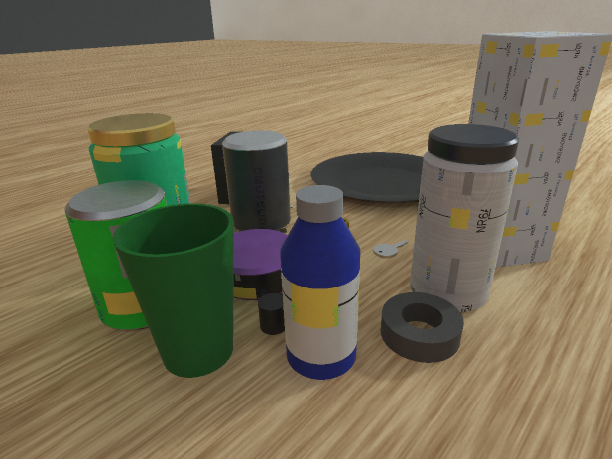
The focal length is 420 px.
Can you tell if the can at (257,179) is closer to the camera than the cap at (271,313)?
no
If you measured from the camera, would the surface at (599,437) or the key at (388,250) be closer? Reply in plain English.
the surface at (599,437)
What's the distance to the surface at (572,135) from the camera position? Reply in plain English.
It's roughly 36.9 centimeters from the lens.
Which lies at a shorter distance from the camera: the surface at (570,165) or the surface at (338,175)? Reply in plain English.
That would be the surface at (570,165).
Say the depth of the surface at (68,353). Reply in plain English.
The surface at (68,353) sits about 32.8 centimeters away.
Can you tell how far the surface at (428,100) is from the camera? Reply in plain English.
Its depth is about 123.0 centimeters.
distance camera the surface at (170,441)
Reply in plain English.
Approximately 25.7 centimeters.
